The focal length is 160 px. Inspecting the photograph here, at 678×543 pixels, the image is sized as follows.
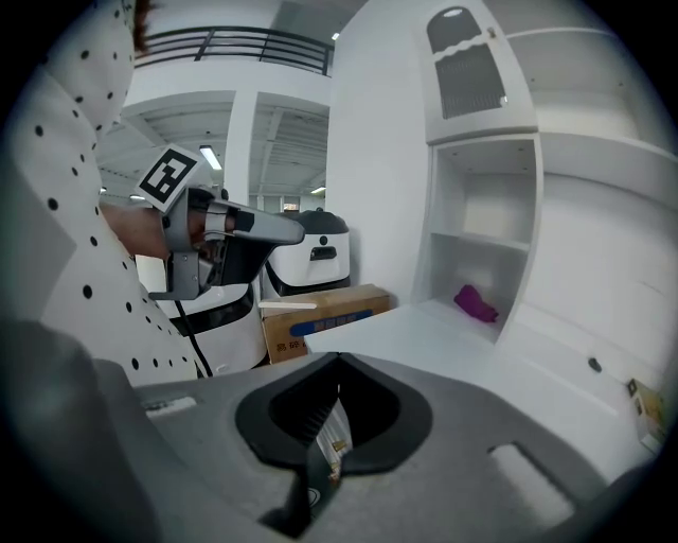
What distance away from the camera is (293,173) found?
4.177 meters

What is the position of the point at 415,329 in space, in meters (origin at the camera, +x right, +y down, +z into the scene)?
(0.197, 0.146, 0.377)

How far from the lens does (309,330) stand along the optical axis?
644 mm

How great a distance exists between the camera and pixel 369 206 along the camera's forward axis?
3.293 ft

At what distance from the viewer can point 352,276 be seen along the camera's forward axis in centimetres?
128.9

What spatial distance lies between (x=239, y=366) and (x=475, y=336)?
1.031 m

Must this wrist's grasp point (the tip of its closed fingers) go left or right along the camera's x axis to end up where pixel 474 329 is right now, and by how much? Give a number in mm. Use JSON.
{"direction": "right", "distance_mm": 382}

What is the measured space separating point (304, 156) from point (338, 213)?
2.927m

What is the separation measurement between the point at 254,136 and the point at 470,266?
3.429m

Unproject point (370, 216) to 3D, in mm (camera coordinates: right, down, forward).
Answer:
(203, -365, 1009)

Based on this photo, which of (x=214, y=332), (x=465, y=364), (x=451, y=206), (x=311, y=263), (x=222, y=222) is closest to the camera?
(x=222, y=222)

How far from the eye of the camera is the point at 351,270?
1299 millimetres

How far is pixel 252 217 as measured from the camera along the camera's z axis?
0.149 meters

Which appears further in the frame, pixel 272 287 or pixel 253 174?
pixel 253 174

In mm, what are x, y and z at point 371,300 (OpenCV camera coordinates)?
(154, 136, 756)

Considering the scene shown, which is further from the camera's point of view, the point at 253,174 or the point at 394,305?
the point at 253,174

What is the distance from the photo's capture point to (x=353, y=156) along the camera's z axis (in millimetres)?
1085

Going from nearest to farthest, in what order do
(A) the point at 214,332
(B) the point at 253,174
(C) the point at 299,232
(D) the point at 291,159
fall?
(C) the point at 299,232, (A) the point at 214,332, (D) the point at 291,159, (B) the point at 253,174

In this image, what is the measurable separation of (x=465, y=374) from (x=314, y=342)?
32.0 centimetres

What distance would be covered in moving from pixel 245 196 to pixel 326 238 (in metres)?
0.997

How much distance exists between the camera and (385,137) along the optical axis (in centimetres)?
77.0

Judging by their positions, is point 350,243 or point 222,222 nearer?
point 222,222

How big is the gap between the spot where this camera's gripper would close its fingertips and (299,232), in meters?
0.132

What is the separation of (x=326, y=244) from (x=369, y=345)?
67.4 cm

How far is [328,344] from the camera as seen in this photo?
0.330 m

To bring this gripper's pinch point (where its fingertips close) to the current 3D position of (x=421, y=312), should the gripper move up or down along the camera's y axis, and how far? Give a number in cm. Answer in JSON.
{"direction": "down", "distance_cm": 6.9}

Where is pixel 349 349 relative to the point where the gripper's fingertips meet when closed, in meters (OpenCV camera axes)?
(0.027, 0.109, 0.210)
